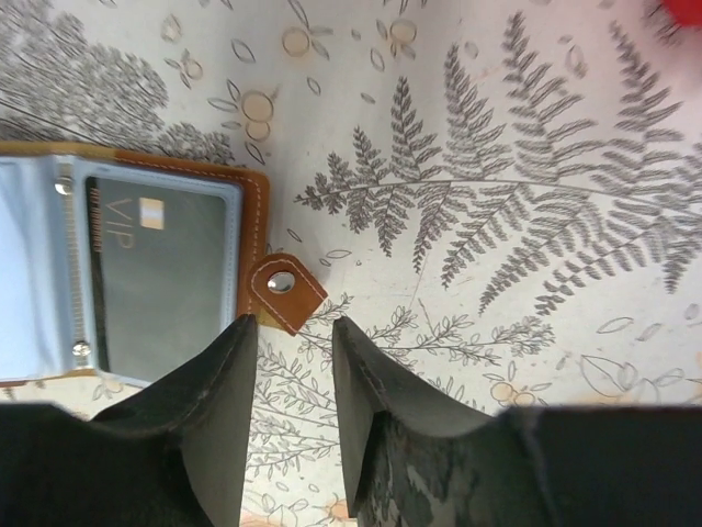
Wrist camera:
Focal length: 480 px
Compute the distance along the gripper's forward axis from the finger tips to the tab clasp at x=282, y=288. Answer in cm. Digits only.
2.8
